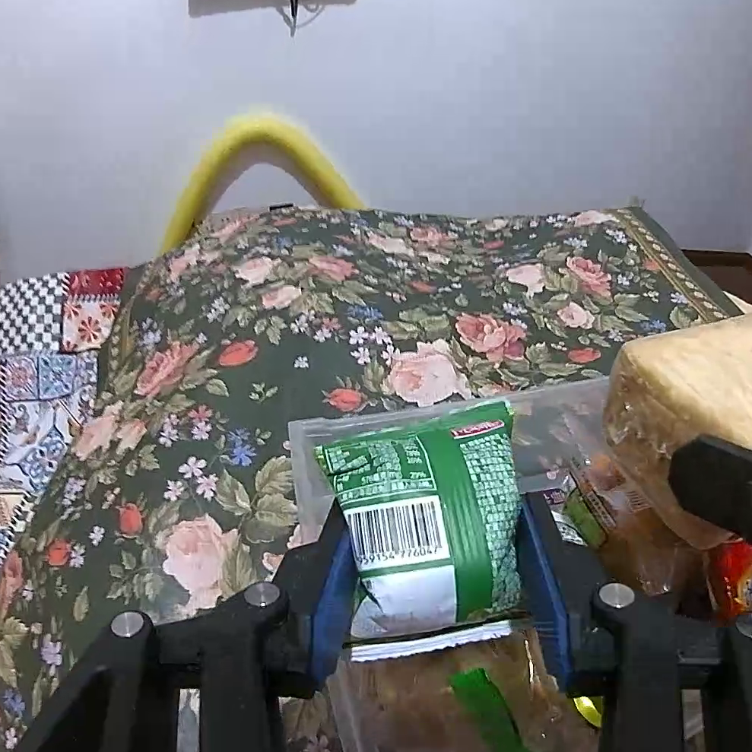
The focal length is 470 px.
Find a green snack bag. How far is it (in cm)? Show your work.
Location: (428, 498)
Edges: (351, 539), (519, 505)
Size in pixels = √((519 − 351)² + (539 − 505)²) = 171 px
Actual size ≈ 4.0 cm
Distance = focal length × actual size / size in pixels = 470 × 4.0 / 171 = 11.0 cm
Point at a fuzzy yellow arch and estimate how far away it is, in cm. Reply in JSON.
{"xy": [251, 131], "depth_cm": 98.1}
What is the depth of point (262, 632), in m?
0.07
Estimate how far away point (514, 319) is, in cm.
38.4
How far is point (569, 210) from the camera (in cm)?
148.0
